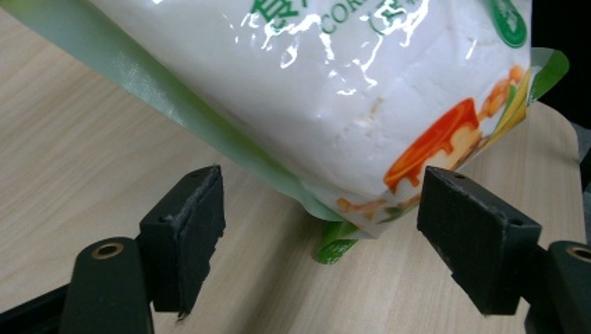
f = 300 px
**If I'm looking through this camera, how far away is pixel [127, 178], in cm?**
15.3 centimeters

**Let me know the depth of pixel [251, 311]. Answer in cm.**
13.3 centimeters

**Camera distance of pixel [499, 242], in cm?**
6.4 centimeters

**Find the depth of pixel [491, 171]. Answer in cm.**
20.6 centimeters

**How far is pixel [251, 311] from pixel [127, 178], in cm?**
9.0 centimeters

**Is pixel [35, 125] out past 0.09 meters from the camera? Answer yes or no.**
Yes

